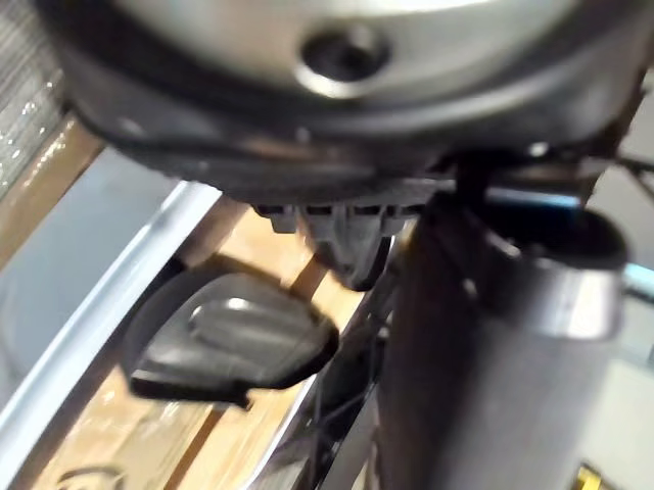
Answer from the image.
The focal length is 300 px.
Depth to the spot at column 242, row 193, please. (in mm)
68 millimetres
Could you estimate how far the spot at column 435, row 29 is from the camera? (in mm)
40 millimetres
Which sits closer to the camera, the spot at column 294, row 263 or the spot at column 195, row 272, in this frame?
the spot at column 195, row 272
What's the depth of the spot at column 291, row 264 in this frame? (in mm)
392 millimetres
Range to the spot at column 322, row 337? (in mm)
460 millimetres
